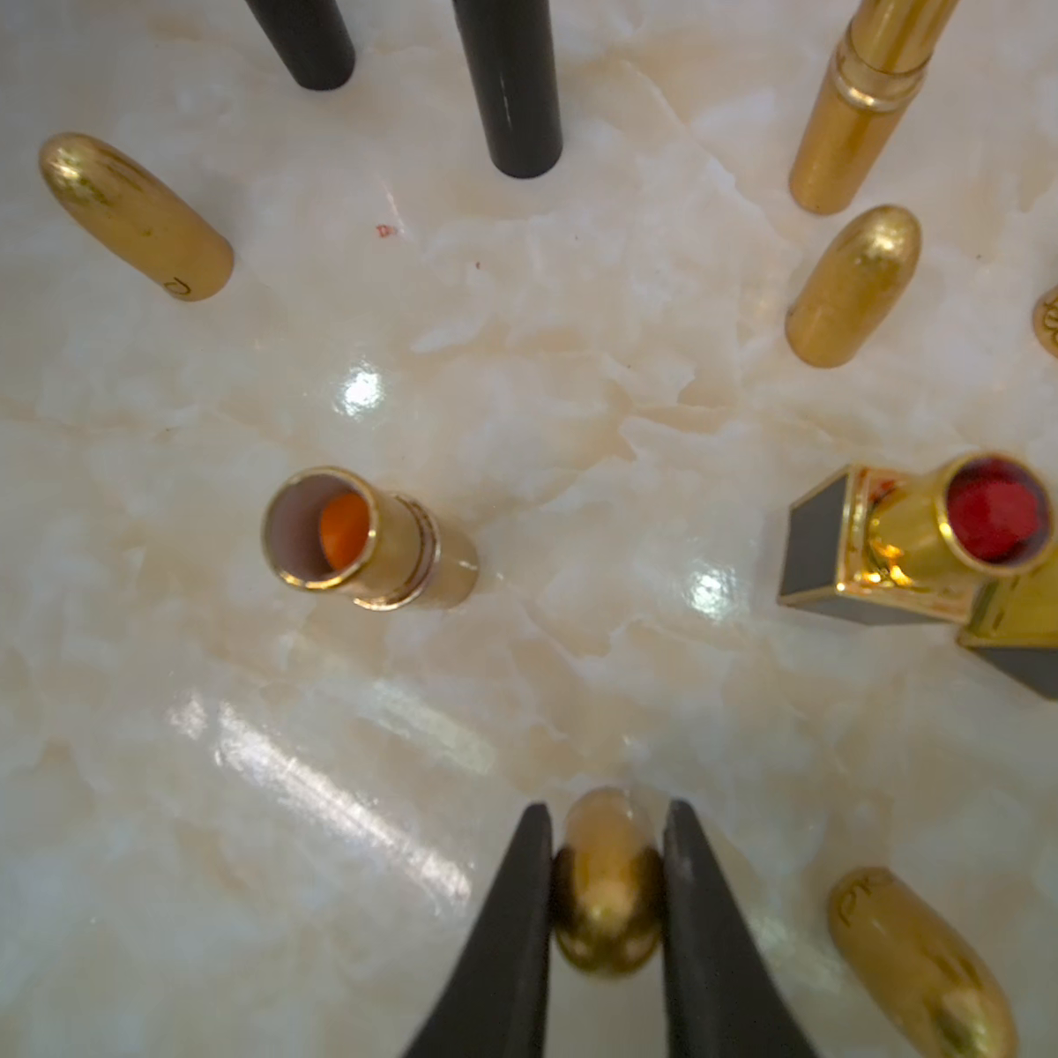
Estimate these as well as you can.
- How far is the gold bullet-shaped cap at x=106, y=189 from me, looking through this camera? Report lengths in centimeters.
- 12.3 centimeters
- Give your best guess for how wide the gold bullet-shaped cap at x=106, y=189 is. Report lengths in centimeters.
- 1.8 centimeters
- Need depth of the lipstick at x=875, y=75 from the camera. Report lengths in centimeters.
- 11.8 centimeters
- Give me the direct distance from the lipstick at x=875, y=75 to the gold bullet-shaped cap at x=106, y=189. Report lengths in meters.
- 0.159 meters
